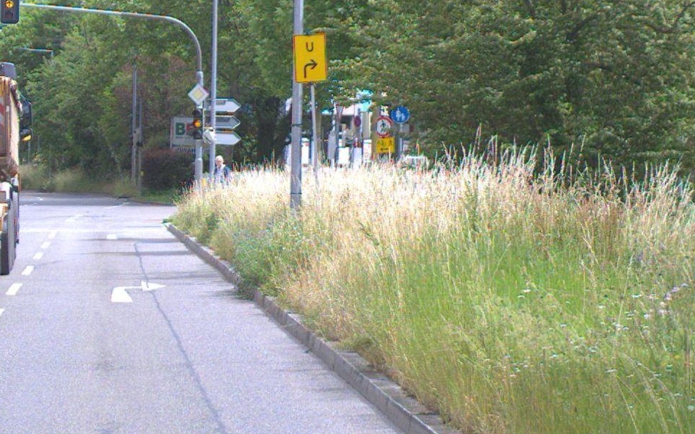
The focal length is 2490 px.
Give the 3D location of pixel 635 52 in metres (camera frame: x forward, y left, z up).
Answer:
(31.26, -3.59, 2.04)

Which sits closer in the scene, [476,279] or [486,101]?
[476,279]

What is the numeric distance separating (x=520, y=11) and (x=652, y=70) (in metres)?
3.03

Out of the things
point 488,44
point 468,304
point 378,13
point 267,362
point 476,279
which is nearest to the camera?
point 468,304

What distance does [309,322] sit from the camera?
22.5 m

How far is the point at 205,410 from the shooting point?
51.0ft

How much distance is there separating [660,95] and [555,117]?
71.8 inches

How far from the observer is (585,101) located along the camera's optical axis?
32988 mm

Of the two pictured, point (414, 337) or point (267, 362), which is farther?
point (267, 362)

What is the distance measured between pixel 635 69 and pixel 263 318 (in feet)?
35.3

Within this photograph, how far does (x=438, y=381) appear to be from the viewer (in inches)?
550

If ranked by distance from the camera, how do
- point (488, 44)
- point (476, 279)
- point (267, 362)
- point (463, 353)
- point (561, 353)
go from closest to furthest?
point (561, 353), point (463, 353), point (476, 279), point (267, 362), point (488, 44)

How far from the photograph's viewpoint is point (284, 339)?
2149 cm

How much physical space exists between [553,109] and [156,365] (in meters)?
14.7

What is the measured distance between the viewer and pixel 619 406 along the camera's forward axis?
34.0 ft

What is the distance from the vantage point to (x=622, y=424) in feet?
33.4

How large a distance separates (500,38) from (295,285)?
7297mm

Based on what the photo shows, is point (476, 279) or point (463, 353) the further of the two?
point (476, 279)

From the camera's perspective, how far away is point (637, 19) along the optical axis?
31582 millimetres

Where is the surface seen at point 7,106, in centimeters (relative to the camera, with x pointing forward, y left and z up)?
(3347, 460, 149)

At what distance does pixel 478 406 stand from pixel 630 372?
164 cm

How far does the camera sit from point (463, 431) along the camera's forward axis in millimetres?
12631

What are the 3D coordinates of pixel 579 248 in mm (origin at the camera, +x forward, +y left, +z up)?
(16635, -1542, -208)
